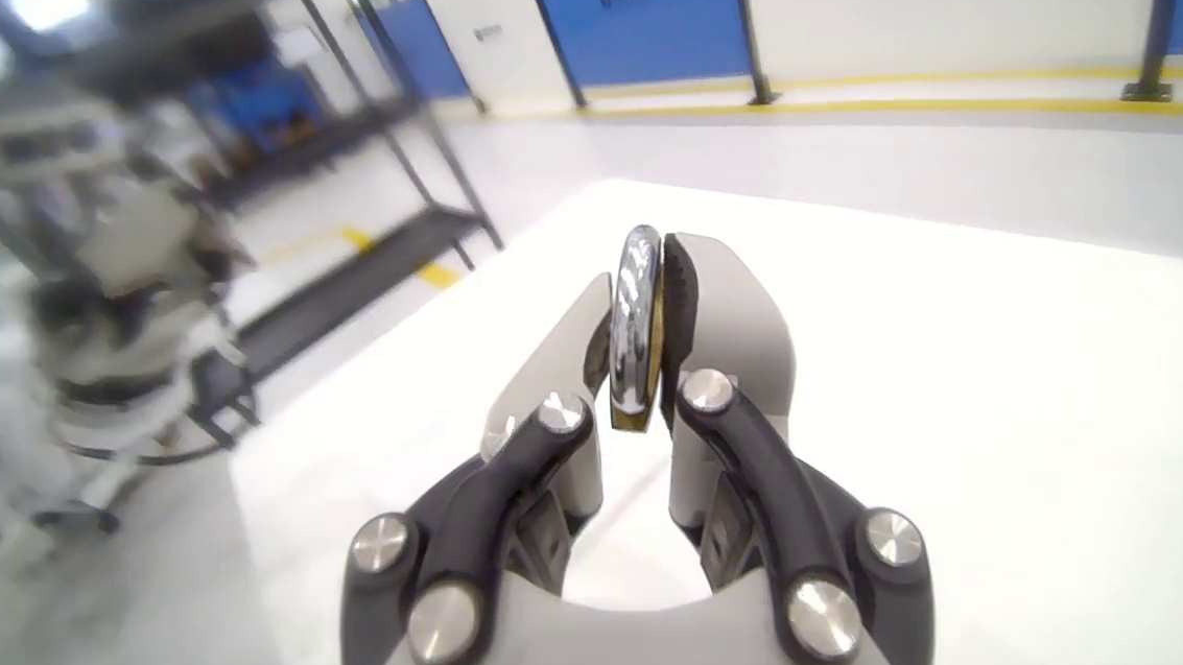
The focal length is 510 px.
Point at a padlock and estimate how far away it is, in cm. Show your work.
Position in the image: (630, 338)
Endpoints: (610, 326), (663, 328)
Span in pixels = sqrt((663 - 610)^2 + (328 - 326)^2) = 53 px
Real span ≈ 1.2 cm
Distance = focal length * real span / span in pixels = 510 * 1.2 / 53 = 11.5 cm
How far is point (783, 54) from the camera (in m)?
2.358
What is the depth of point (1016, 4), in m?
1.653
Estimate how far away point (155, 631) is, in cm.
116.3
